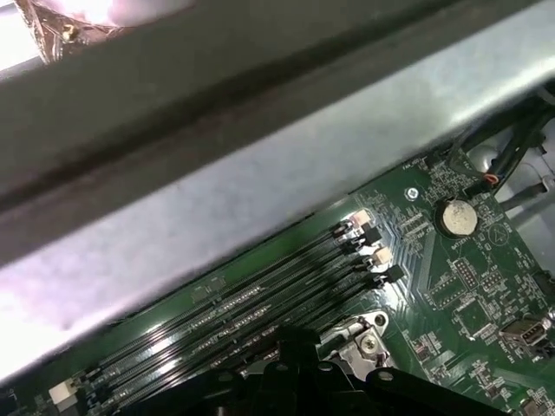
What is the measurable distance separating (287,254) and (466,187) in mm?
111

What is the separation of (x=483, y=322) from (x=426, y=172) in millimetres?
87

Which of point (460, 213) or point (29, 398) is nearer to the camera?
point (29, 398)

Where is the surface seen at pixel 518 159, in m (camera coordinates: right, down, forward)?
(0.150, -0.033, 0.211)

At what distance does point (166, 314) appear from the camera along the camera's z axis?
16.5 centimetres

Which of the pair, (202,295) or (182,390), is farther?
(202,295)

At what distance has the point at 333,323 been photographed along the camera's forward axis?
0.172 metres

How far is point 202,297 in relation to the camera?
0.168 metres

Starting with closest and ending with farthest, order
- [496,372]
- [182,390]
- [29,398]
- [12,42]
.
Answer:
[182,390] → [29,398] → [496,372] → [12,42]

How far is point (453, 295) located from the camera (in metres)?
0.183

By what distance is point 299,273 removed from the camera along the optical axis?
175mm

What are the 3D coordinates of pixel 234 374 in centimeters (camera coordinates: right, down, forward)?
(-1.3, 5.1, 10.6)

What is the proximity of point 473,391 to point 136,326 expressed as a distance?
0.172 meters

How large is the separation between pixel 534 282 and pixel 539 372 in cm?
4.7

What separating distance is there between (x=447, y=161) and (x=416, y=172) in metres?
0.021

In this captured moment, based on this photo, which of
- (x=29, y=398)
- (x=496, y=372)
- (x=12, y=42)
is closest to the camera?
(x=29, y=398)

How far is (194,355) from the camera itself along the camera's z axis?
16.2cm

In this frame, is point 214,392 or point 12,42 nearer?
point 214,392

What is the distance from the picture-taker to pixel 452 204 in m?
0.187

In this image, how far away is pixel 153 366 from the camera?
15.9 centimetres

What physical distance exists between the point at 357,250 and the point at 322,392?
8.6 cm

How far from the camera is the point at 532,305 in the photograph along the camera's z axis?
0.187 meters

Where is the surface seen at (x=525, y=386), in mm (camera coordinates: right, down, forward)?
(130, 92, 178)
